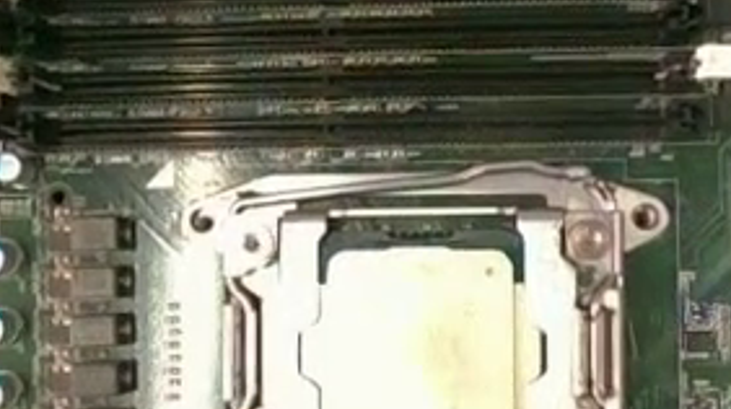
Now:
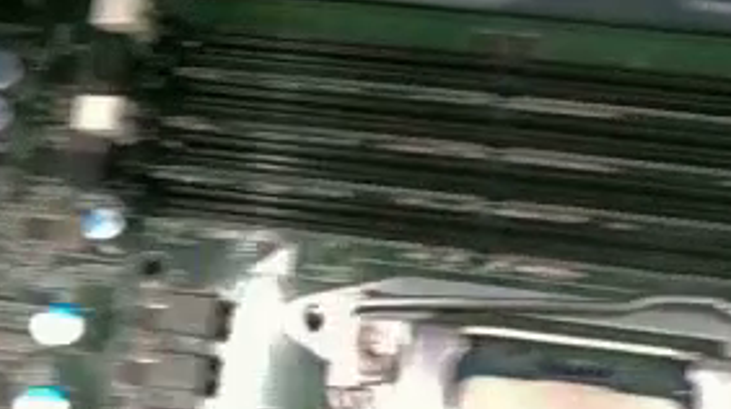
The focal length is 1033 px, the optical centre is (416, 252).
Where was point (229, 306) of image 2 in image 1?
[128, 221]
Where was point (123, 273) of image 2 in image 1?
[33, 205]
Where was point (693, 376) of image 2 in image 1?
[518, 227]
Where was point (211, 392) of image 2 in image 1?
[126, 294]
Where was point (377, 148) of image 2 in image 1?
[232, 68]
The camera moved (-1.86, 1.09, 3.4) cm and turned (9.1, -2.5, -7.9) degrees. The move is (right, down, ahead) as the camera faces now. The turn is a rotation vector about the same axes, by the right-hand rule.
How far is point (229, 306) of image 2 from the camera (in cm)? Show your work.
In image 1: (128, 221)
Lens distortion: small
With the camera's turn undone = (128, 221) rotated by (-9.1, 2.5, 7.9) degrees = (170, 349)
Disparity in x = 170 − 229 = -59 px
Pixels from centre = 170 − 416 = -246 px
Depth = (focal length × move right − pixels from centre × move ahead) ÷ disparity = (1033 × (-1.86) − (-246) × 3.4) ÷ (-59) = (-1921.38 − (-836.4)) ÷ (-59) = -1084.98 ÷ (-59) = 18.4 cm
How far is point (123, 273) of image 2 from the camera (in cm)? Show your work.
In image 1: (33, 205)
Lens distortion: small
With the camera's turn undone = (33, 205) rotated by (-9.1, 2.5, 7.9) degrees = (82, 320)
Disparity in y = 320 − 273 = 47 px
Pixels from centre = 320 − 252 = 68 px
Depth = (focal length × move down − pixels from centre × move ahead) ÷ disparity = (1033 × 1.09 − 68 × 3.4) ÷ 47 = (1125.97 − 231.2) ÷ 47 = 894.77 ÷ 47 = 19.0 cm
